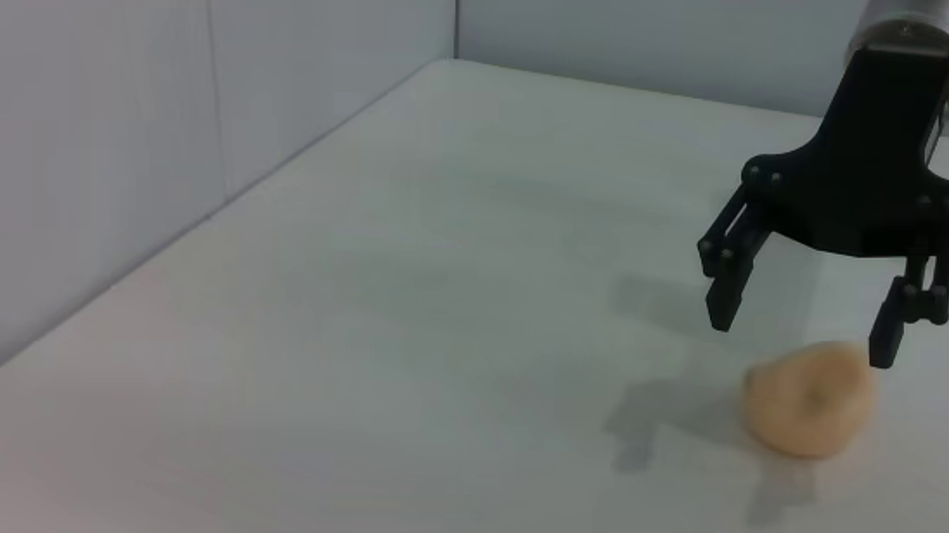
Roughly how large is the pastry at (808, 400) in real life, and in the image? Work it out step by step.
Physical span ~ 6.4 cm
Edge pixels: (740, 400), (873, 400)
Apparent span = 873 - 740 = 133 px
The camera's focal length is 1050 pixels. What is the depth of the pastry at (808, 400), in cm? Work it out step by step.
Depth = focal length * physical span / apparent span = 1050 * 6.4 / 133 = 50.5 cm
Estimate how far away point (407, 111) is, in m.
0.862
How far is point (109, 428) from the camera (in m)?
0.488
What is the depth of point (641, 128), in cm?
87.4
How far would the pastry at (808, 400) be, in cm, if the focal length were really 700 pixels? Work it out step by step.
Depth = focal length * physical span / apparent span = 700 * 6.4 / 133 = 33.7 cm
